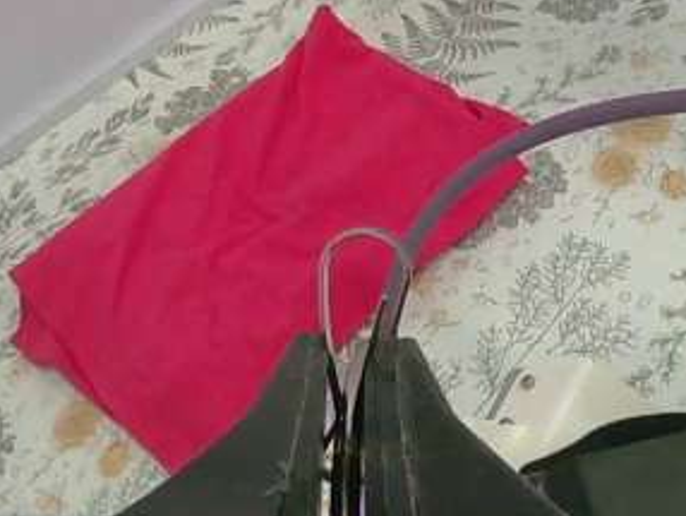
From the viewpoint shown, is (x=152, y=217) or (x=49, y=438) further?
(x=152, y=217)

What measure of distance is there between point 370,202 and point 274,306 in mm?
91

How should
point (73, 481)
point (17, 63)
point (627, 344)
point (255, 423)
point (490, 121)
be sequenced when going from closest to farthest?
point (255, 423)
point (627, 344)
point (73, 481)
point (490, 121)
point (17, 63)

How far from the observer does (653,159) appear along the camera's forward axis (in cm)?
57.5

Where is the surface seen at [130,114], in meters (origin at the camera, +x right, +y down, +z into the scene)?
(-0.163, -0.111, 0.719)

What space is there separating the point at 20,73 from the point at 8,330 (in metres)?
0.216

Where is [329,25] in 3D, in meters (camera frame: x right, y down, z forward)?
(-0.009, -0.168, 0.673)

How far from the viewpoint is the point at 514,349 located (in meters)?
0.530

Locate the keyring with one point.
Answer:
[360,267]

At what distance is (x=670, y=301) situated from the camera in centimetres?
52.1

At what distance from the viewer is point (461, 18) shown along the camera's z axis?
684 mm

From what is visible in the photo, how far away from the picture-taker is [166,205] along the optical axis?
2.081 ft

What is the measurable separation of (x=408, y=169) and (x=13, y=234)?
0.971 feet

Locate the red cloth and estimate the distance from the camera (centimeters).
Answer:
(231, 241), 60.3 centimeters

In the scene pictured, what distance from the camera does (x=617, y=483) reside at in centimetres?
23.0

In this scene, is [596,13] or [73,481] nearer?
[73,481]

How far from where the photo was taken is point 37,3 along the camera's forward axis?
0.702 m

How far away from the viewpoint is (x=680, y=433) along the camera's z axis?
0.236 m

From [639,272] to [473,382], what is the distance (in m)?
0.116
